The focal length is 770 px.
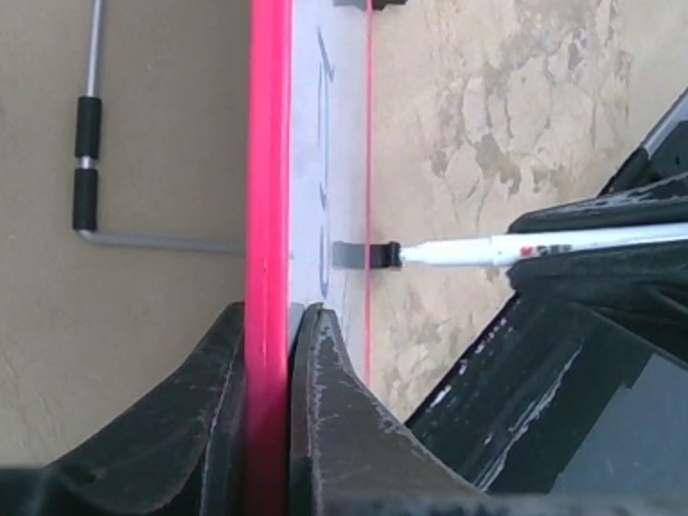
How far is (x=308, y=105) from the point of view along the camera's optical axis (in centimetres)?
12.6

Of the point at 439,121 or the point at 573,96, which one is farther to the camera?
the point at 573,96

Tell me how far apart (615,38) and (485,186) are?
0.20 metres

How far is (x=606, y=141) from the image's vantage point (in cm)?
58.3

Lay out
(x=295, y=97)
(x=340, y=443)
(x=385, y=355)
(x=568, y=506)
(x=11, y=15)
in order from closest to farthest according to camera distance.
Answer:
(x=568, y=506) → (x=340, y=443) → (x=295, y=97) → (x=11, y=15) → (x=385, y=355)

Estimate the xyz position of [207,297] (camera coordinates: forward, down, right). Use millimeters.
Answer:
(362, 18, -64)

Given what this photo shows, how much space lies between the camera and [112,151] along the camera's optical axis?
0.33 metres

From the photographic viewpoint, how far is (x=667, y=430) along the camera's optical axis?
605 mm

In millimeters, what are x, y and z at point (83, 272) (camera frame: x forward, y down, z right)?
(325, 6, -111)

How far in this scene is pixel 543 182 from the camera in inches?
20.90

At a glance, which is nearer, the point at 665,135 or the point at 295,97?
the point at 295,97

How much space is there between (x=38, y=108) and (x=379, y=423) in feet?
0.87

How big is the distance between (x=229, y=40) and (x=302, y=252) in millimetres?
278

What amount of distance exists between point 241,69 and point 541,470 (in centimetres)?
31.7

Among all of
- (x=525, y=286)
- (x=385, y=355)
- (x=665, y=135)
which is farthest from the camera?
(x=665, y=135)

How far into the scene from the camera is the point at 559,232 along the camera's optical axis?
9.32 inches

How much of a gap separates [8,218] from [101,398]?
0.279 feet

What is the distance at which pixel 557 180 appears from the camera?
54.1cm

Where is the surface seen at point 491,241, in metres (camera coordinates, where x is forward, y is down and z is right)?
(0.242, -0.005, 0.046)

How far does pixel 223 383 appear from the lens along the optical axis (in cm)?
10.7

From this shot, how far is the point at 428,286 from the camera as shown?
17.96 inches

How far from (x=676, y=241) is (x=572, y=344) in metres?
0.32
